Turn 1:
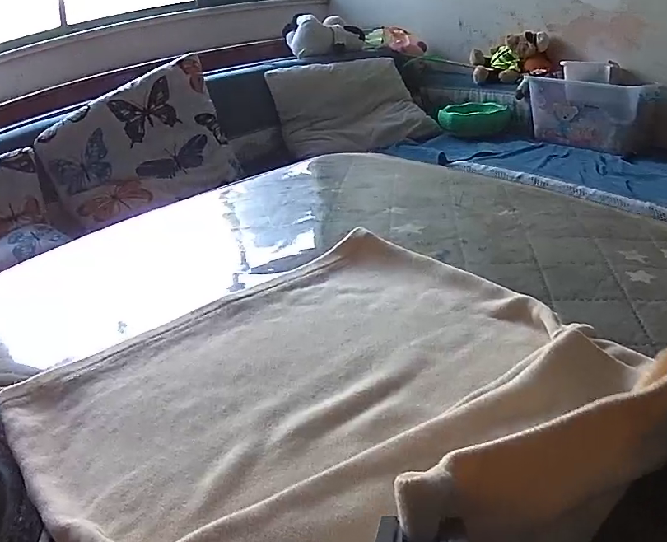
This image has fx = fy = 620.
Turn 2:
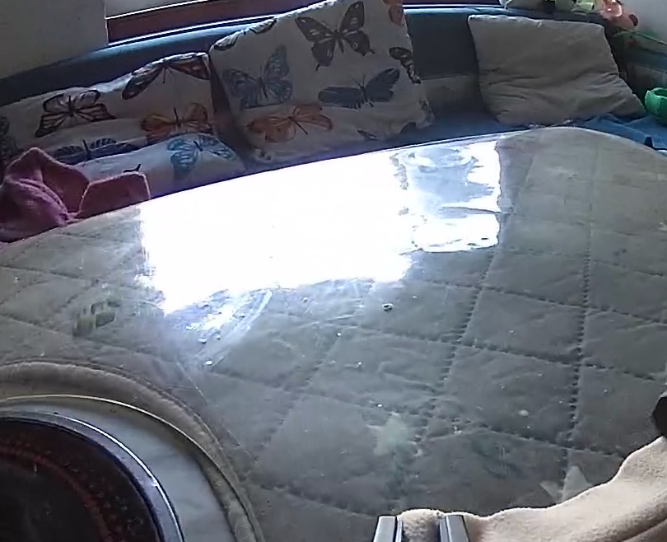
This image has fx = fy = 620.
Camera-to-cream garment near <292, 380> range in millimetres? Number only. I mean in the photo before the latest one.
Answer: 301
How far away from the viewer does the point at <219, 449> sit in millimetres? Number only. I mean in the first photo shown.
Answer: 258
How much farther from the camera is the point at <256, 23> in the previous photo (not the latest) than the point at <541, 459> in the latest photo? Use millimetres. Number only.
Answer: 2694
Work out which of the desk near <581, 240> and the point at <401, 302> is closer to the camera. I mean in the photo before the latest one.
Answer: point at <401, 302>
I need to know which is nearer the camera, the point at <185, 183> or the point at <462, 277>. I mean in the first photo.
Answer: point at <462, 277>
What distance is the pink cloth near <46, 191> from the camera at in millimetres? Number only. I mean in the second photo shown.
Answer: 1254
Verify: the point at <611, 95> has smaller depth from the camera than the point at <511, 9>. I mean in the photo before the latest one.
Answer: yes
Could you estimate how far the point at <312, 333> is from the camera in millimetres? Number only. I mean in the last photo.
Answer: 288
